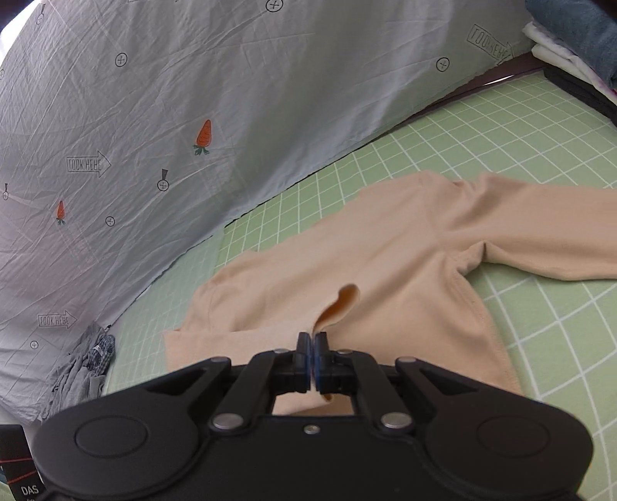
The spot at pixel column 208, row 309 — depth? Give it in millimeters.
Answer: roughly 394 millimeters
Camera-to-spot at pixel column 91, row 266 range? Give it in millimeters.
Answer: roughly 607 millimeters
depth of the spot at pixel column 263, row 217 relative to the spot at pixel column 310, row 105, how much more
Give it in millimeters.
Answer: roughly 67 millimeters
